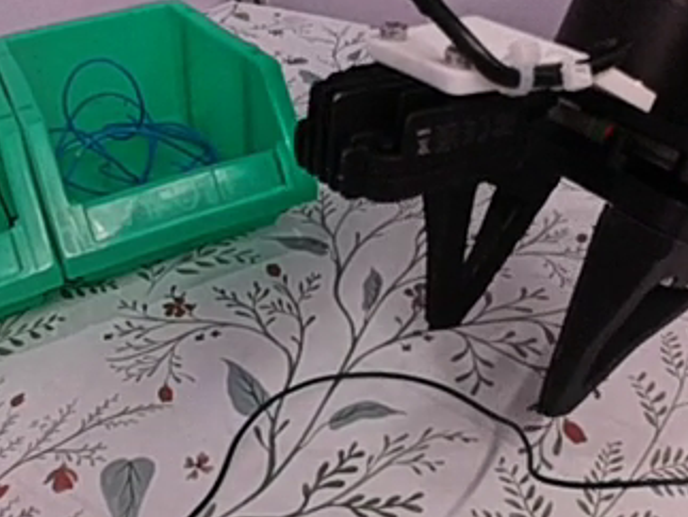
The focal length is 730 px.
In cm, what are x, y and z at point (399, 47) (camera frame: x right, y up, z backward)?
(1.3, 5.0, -16.8)

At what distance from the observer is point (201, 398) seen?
0.873ft

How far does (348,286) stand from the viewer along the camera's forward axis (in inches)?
12.59

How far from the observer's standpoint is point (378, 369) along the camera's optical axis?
27.8 cm

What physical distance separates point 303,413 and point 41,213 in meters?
0.133

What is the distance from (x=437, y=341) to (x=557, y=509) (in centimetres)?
9.0

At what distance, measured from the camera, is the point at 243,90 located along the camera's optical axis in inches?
13.72

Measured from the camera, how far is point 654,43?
194 mm

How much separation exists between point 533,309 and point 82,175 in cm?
25.9

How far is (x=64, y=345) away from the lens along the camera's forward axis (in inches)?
11.42

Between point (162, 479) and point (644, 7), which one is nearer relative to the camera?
point (644, 7)

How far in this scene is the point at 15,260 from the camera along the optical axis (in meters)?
0.274

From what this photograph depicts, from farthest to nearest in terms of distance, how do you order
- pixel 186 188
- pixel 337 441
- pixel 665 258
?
pixel 186 188
pixel 337 441
pixel 665 258

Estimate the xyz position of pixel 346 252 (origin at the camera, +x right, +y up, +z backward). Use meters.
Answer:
(0.001, 0.003, -0.340)

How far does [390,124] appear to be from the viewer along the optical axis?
159mm

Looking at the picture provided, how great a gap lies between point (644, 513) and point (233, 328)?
176mm

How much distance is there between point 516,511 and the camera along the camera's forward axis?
0.730 ft

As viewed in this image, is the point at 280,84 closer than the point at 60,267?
No

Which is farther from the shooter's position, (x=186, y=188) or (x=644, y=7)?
(x=186, y=188)

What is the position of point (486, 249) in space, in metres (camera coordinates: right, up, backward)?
(0.054, 0.003, -0.271)

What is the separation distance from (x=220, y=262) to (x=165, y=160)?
0.106 meters

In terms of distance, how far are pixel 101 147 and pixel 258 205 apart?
0.155 m

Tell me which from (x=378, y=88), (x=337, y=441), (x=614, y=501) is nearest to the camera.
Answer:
(x=378, y=88)
